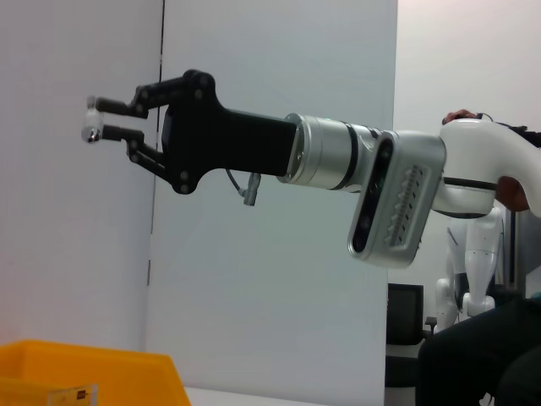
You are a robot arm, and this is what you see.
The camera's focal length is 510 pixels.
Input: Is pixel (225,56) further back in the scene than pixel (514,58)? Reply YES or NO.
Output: NO.
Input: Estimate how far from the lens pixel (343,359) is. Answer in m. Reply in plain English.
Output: The distance between the lens and pixel (343,359) is 0.803m.
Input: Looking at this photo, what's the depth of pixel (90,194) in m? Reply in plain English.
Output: From the lens, pixel (90,194) is about 0.722m away.
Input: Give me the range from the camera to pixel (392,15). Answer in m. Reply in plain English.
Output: From the lens, pixel (392,15) is about 0.823m away.
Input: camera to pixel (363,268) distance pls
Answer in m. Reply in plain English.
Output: Pixel (363,268) is at a depth of 0.808m.
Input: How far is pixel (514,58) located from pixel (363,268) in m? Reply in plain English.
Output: A string stretched from pixel (514,58) to pixel (363,268) would measure 2.433m.
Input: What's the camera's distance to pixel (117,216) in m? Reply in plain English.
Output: From the lens, pixel (117,216) is about 0.790m away.
